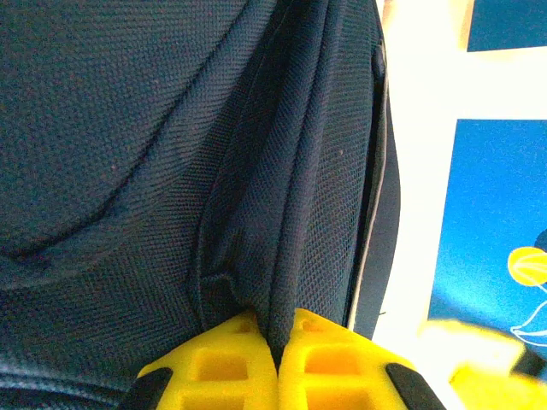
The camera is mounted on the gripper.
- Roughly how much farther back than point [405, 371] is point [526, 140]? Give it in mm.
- 460 millimeters
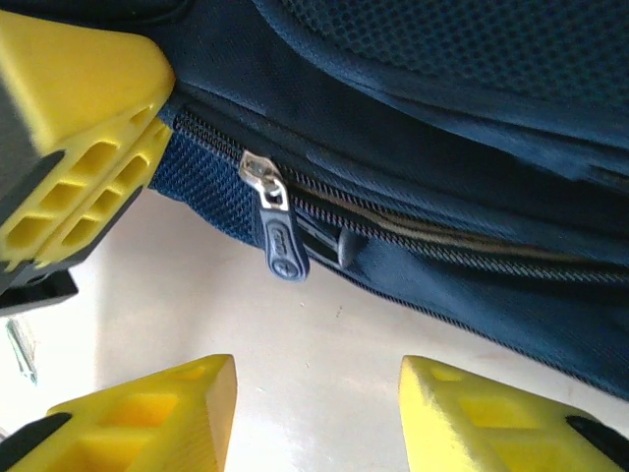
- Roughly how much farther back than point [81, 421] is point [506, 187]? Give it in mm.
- 28 millimeters
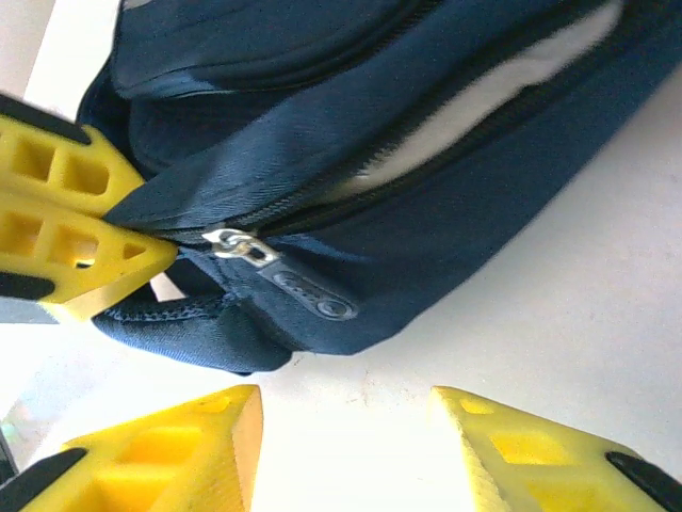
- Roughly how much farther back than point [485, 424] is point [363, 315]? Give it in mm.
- 52 millimeters
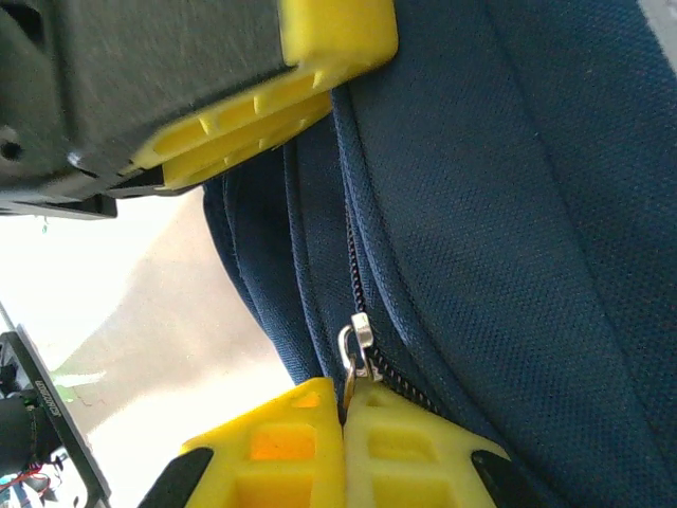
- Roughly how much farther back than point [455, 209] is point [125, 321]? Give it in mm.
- 222 millimeters
